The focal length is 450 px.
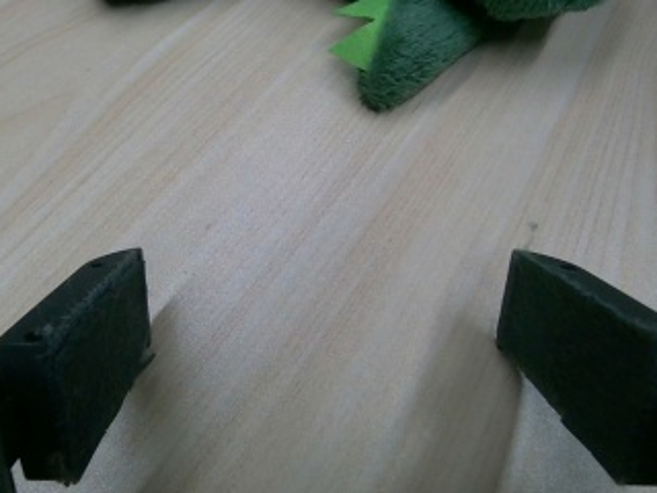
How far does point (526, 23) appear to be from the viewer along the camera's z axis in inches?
6.45

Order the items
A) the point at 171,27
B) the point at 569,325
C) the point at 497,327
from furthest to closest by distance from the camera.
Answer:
the point at 171,27, the point at 497,327, the point at 569,325

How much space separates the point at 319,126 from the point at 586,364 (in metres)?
0.092

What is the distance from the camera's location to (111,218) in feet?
0.372

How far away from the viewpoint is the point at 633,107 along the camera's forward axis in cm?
14.8

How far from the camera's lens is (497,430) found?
98 mm

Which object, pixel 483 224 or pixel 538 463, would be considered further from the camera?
pixel 483 224

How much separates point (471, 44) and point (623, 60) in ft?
0.176

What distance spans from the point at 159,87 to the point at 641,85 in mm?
155

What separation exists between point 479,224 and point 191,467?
9.1 centimetres

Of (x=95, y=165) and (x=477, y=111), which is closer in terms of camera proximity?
(x=95, y=165)

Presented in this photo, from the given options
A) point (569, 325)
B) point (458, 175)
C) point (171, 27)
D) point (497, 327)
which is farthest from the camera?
point (171, 27)

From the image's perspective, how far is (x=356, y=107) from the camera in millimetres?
139

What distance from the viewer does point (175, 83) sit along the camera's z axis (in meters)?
0.138

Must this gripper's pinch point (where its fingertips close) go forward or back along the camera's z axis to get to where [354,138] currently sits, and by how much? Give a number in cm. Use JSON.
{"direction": "forward", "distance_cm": 1.9}

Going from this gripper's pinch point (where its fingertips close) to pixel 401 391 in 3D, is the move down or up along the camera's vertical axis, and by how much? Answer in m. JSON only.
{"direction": "down", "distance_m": 0.024}

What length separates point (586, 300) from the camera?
7.4cm

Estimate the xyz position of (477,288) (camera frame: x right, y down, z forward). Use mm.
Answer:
(36, 10, 114)

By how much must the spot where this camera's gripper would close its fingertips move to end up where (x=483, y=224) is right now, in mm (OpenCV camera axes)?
(42, -13, 9)

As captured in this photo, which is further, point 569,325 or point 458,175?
point 458,175

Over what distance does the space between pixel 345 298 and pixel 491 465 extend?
46mm

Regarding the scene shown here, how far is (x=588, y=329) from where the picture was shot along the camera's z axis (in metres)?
0.074

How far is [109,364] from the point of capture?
67mm

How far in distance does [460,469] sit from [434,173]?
2.96 inches

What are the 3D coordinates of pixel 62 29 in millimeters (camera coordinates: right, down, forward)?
(-93, -76, 146)

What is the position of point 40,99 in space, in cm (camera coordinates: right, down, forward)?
(-9.0, -4.6, 13.0)

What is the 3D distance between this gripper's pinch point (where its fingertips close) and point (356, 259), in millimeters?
9
